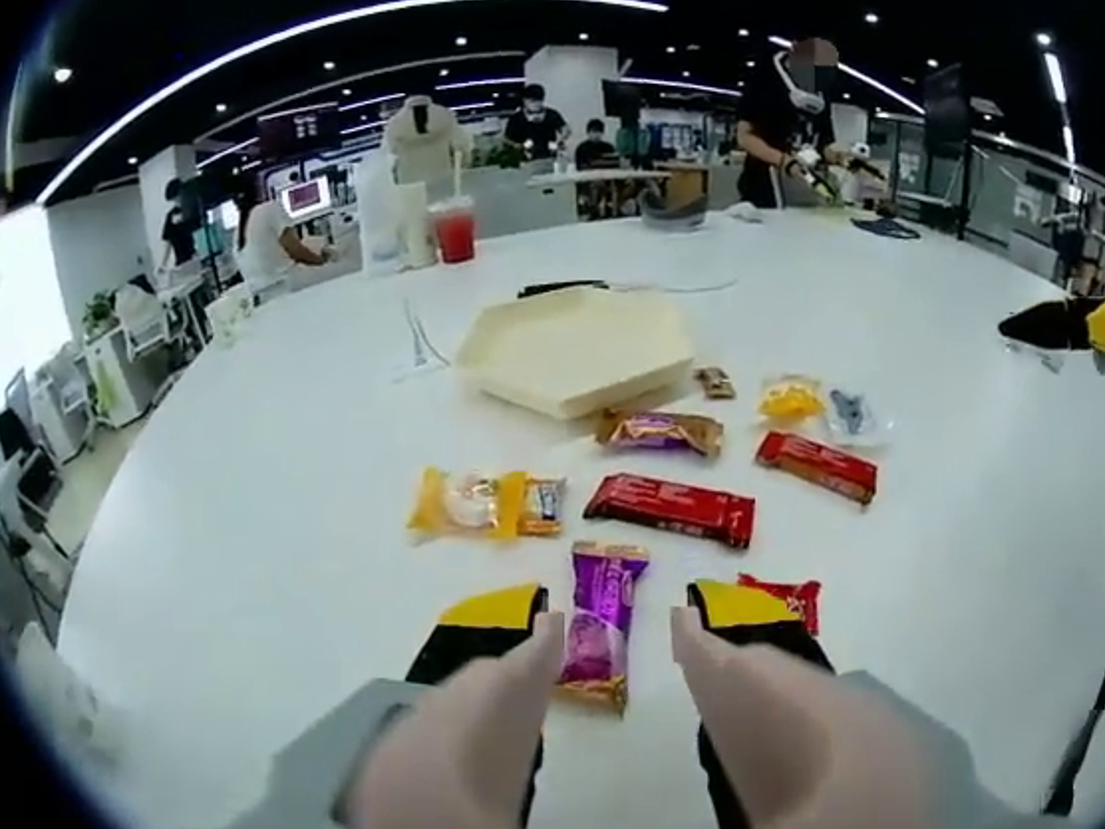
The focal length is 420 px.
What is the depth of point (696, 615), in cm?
8.9
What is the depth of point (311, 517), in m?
0.227
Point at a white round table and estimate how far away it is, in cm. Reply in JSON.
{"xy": [259, 496], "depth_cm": 23.9}
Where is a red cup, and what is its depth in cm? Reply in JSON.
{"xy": [454, 229], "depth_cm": 71.7}
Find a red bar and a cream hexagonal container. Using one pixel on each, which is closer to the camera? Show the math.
Red bar: at (672, 507), depth: about 22.3 cm
Cream hexagonal container: at (573, 348), depth: about 39.5 cm
Compare the depths: 22.3 < 39.5
Closer: red bar
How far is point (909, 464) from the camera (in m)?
0.248
